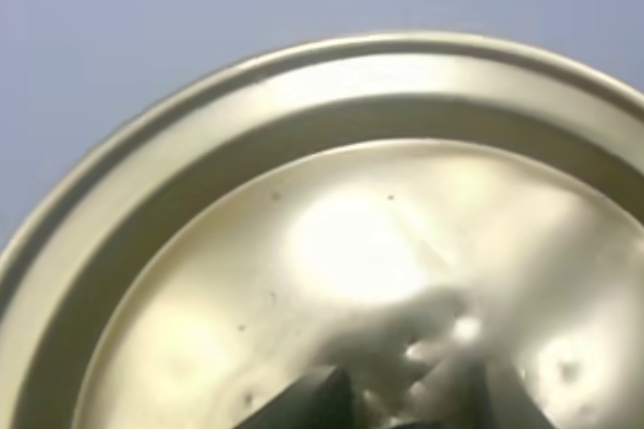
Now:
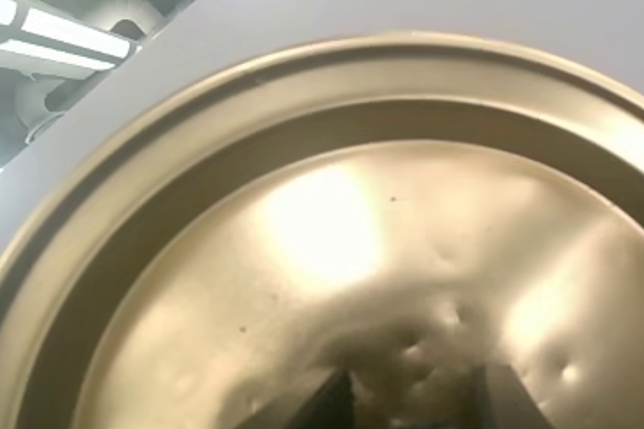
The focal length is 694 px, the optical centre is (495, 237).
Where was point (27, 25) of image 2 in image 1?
out of view
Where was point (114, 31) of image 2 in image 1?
out of view
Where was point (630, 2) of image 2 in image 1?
out of view
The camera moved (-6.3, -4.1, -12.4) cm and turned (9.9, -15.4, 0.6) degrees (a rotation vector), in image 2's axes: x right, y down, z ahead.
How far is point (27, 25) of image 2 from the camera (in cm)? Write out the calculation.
In image 1: out of view, so can't triangulate
Estimated depth ≈ 63.5 cm
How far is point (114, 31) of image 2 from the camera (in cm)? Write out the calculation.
In image 1: out of view, so can't triangulate
Estimated depth ≈ 73.8 cm
